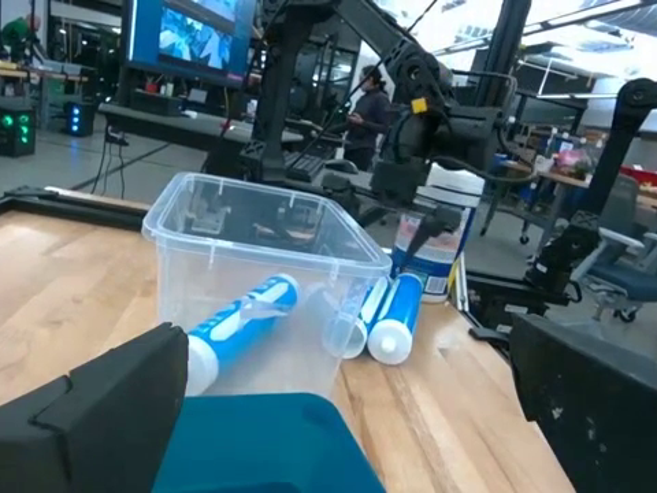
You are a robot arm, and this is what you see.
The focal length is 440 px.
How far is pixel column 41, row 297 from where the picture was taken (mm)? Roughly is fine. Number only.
475
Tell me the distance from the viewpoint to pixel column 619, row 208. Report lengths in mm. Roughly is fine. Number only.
2863
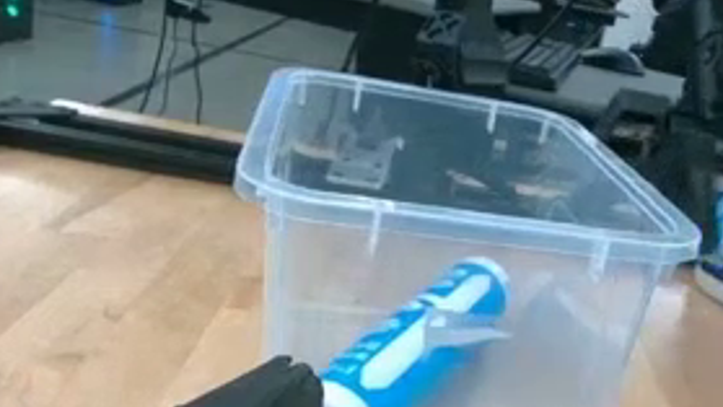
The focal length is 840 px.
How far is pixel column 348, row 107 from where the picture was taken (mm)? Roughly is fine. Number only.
541
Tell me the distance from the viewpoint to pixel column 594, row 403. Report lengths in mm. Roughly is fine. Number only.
321
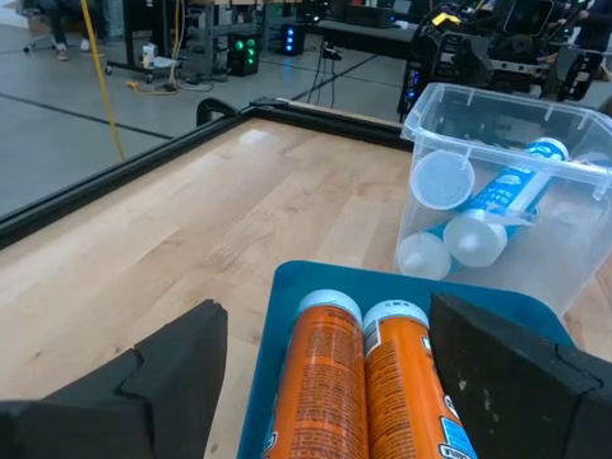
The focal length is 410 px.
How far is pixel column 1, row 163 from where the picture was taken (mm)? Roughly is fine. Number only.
2231
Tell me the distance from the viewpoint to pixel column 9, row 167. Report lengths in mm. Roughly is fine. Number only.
2213
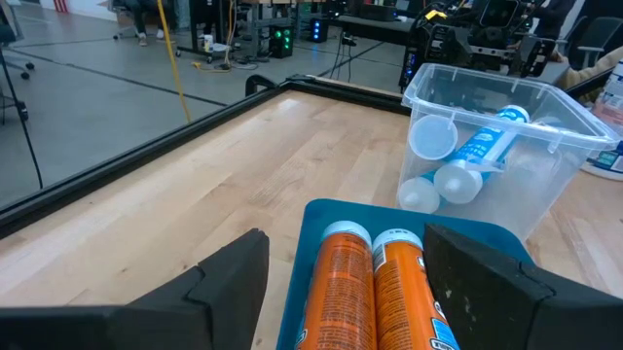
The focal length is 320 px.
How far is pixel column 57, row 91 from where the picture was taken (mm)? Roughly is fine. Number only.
2771
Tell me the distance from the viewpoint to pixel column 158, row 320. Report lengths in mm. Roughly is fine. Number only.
44
